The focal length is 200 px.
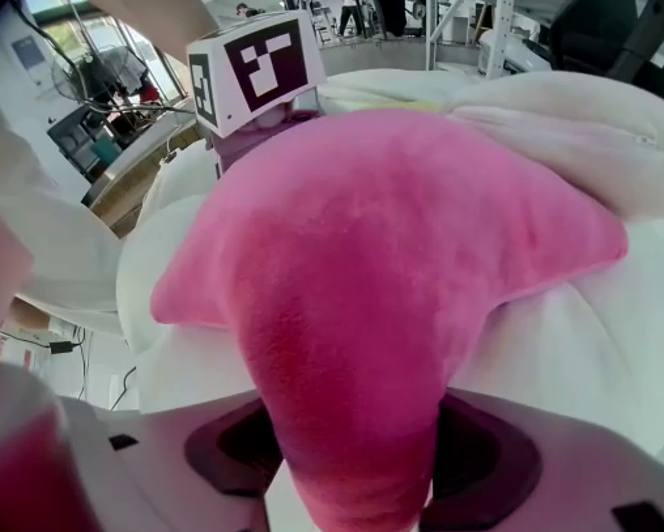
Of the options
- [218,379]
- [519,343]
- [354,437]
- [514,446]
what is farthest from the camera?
[218,379]

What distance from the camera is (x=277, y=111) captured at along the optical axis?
5.54 inches

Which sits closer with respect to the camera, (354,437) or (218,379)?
(354,437)

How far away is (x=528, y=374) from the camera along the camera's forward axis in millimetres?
66

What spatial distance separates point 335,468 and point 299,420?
0.92 inches

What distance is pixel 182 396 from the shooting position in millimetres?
131

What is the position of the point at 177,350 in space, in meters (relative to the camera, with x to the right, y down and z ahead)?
(-0.148, 0.075, 0.155)

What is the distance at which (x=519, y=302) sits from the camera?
0.295 feet

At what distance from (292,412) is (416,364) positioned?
0.044m

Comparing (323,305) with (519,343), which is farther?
(519,343)

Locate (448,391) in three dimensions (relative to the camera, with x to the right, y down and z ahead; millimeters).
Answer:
(45, 48, 60)

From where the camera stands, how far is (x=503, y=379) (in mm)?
71

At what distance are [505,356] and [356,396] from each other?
9.1cm

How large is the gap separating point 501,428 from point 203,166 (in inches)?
18.67

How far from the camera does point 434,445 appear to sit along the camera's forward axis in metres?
0.051

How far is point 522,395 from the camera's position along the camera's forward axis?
0.061 meters

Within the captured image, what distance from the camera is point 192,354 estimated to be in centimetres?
14.6

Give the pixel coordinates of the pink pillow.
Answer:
[364,271]
